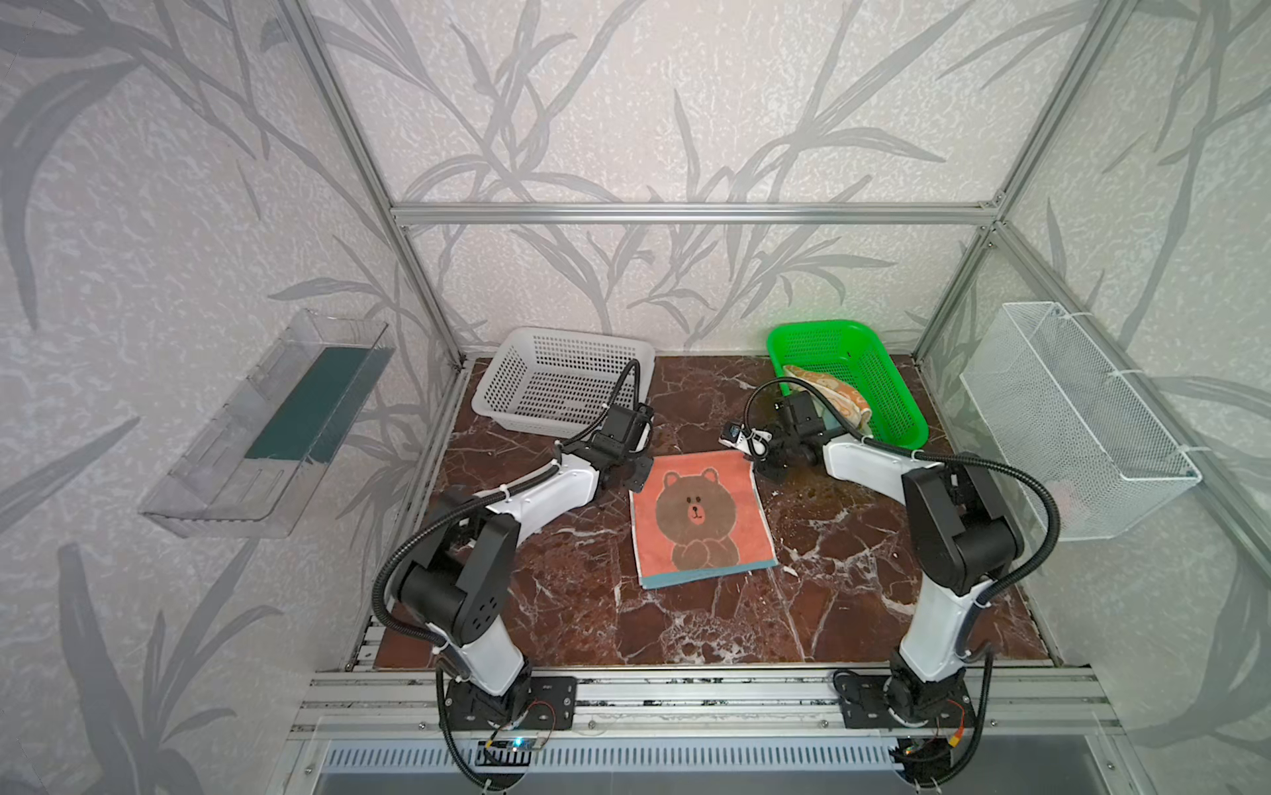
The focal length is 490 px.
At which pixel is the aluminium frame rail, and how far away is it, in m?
(402, 213), 0.959 m
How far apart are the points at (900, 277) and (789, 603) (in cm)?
75.7
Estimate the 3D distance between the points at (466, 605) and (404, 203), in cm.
83.2
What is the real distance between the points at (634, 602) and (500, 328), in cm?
73.8
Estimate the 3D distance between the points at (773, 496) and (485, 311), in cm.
79.3
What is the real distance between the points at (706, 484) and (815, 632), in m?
0.324
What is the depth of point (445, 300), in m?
1.140
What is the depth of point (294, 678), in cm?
74.4
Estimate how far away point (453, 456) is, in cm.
105.4
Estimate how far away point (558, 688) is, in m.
0.757
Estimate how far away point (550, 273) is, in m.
1.101
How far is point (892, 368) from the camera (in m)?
1.089
